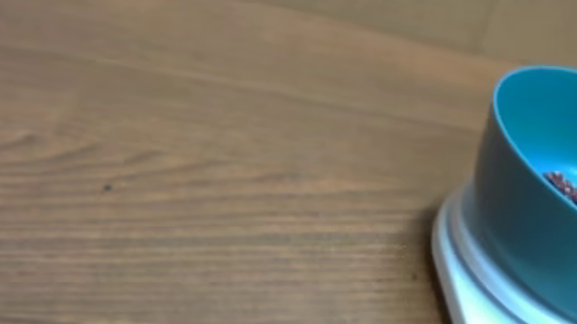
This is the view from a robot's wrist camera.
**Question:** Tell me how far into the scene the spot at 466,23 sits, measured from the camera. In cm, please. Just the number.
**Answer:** 58.0

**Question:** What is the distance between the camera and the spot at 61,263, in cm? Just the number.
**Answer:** 26.7

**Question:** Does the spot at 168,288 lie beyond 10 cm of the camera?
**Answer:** Yes

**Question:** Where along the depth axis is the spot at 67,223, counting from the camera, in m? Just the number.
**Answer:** 0.287

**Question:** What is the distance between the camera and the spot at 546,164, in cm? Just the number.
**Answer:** 33.7

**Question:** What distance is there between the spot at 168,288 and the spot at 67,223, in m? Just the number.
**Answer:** 0.061

